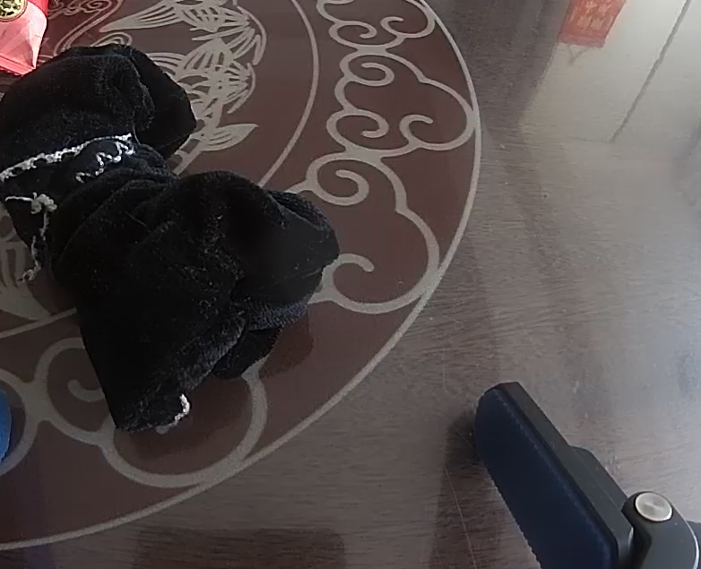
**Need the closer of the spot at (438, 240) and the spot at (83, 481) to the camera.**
The spot at (83, 481), I think.

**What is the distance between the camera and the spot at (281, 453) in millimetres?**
Depth: 113 millimeters.

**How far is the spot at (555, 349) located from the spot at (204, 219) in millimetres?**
Just about 95 millimeters.

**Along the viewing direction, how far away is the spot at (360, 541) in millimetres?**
I'd say 106 millimeters.

